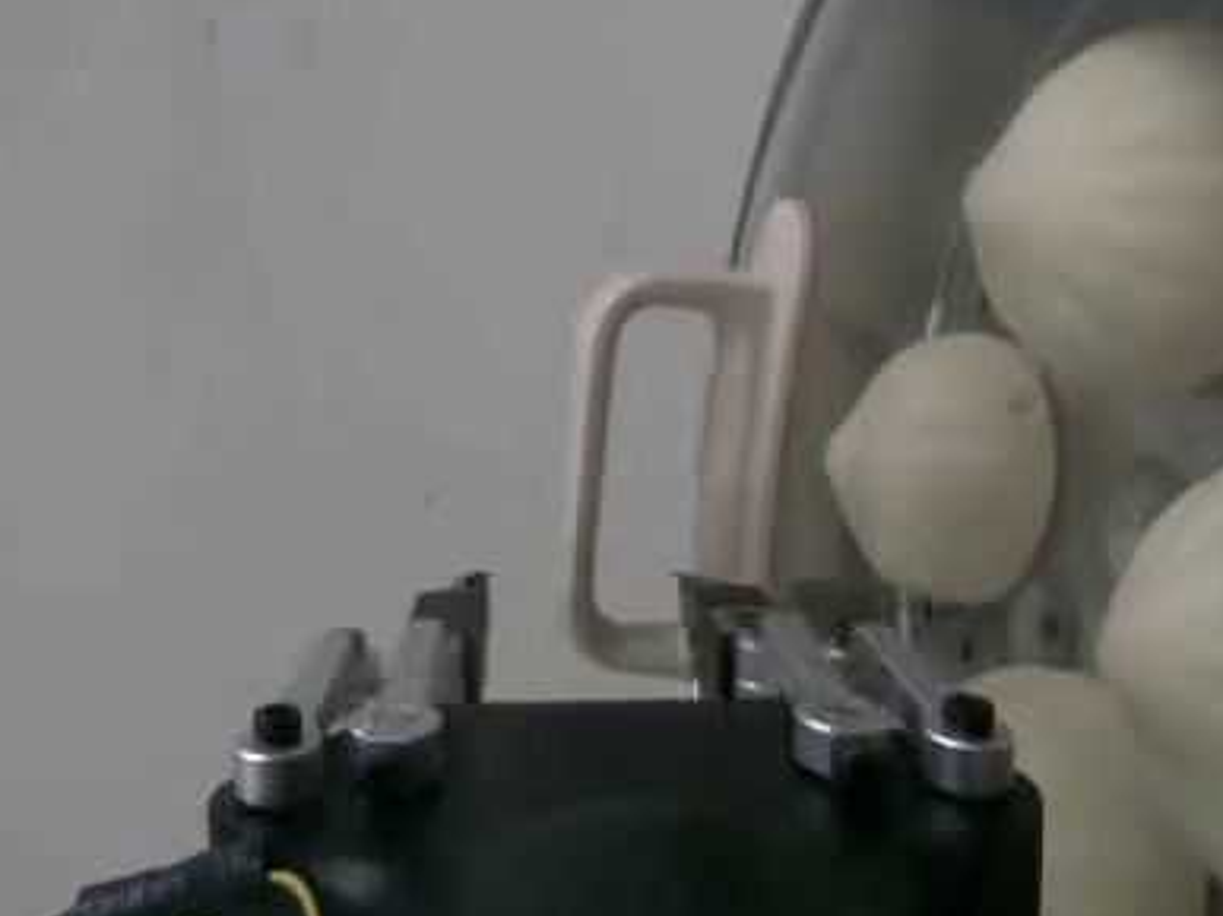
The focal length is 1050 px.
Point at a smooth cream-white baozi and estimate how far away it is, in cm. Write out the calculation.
Location: (939, 461)
Edge pixels: (939, 337), (939, 597)
Span in the image = 597 - 337 = 260 px
Real span ≈ 7.3 cm
Depth = focal length × real span / span in the image = 1050 × 7.3 / 260 = 29.5 cm
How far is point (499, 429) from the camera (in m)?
0.550
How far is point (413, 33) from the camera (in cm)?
52.6
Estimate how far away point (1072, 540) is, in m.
0.271
